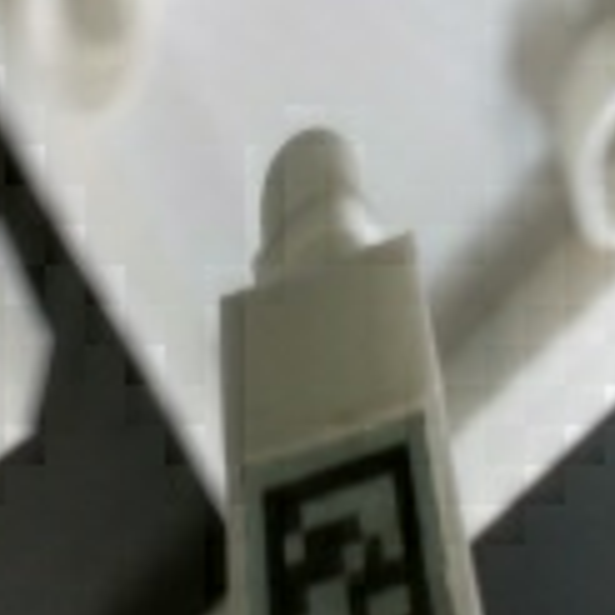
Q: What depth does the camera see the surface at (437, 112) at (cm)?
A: 25.9cm
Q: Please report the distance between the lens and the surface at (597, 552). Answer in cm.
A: 33.0cm
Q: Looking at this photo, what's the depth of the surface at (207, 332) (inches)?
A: 10.5in
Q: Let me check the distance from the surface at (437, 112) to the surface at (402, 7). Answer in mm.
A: 24mm
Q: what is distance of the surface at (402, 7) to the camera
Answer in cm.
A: 24.8cm
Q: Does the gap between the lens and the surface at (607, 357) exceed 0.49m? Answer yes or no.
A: no
